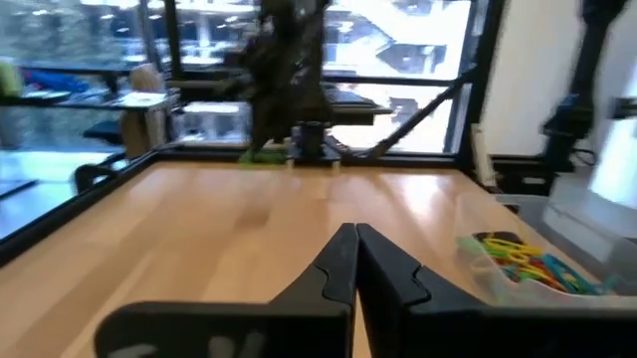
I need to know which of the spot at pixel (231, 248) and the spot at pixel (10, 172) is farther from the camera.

The spot at pixel (10, 172).

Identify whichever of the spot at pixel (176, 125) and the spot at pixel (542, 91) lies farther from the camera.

The spot at pixel (542, 91).

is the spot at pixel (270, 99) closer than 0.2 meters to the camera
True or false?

False.

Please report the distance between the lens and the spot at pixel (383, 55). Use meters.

2.5 meters.

